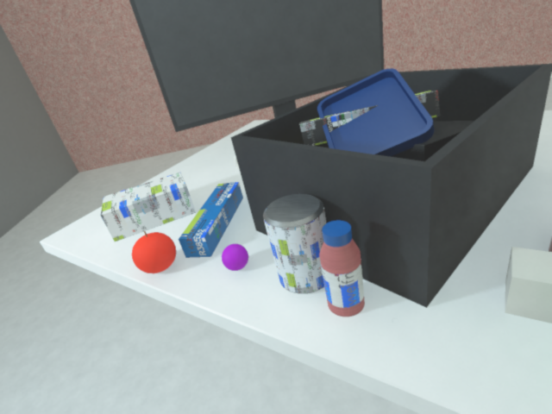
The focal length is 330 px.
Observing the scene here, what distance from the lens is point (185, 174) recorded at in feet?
2.923

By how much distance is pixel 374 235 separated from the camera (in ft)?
1.217

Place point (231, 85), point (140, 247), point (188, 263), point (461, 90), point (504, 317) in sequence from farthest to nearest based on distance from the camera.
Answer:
point (231, 85) > point (461, 90) > point (188, 263) > point (140, 247) > point (504, 317)

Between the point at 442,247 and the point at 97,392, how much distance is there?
149.3cm

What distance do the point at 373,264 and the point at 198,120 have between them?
55.3 cm

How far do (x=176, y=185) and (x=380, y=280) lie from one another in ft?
1.451

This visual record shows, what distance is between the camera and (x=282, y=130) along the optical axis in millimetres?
547

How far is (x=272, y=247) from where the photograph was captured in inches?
15.89

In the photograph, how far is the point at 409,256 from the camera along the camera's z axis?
349 millimetres

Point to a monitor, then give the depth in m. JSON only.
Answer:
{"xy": [256, 53], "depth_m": 0.747}

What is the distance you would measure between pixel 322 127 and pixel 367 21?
0.449 metres

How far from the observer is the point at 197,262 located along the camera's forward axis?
20.71 inches

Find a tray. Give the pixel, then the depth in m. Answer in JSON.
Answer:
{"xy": [381, 122], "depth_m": 0.471}

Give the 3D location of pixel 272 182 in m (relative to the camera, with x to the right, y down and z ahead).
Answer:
(-0.006, -0.035, 0.470)

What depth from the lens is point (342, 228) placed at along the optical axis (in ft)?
1.115

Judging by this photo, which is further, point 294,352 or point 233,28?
point 233,28

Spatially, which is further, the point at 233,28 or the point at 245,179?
the point at 233,28

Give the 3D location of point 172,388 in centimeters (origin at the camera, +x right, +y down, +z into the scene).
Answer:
(-39.8, 70.0, 126.9)

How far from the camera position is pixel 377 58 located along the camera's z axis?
832 mm

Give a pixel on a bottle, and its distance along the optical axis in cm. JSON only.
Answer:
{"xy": [341, 270], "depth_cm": 34.2}

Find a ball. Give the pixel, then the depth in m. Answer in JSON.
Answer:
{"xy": [235, 257], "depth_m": 0.465}
